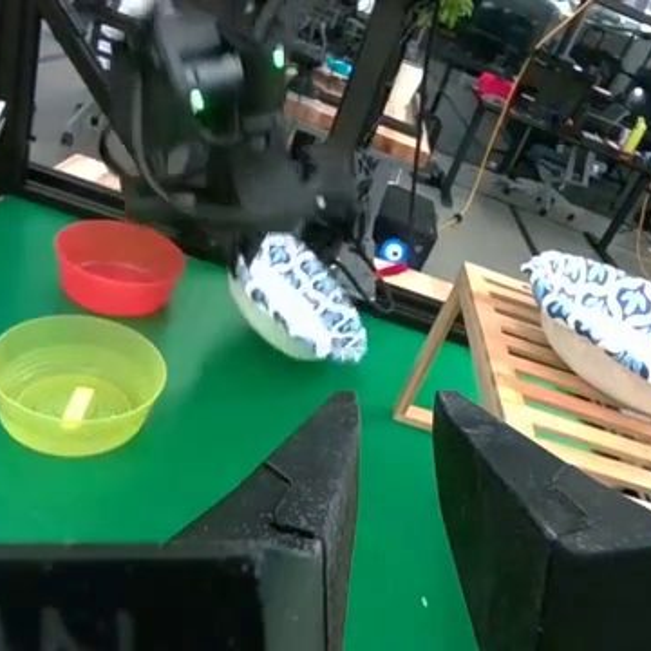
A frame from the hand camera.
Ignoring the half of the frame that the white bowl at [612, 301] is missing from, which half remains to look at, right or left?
Right

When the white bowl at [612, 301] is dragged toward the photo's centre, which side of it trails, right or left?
Right

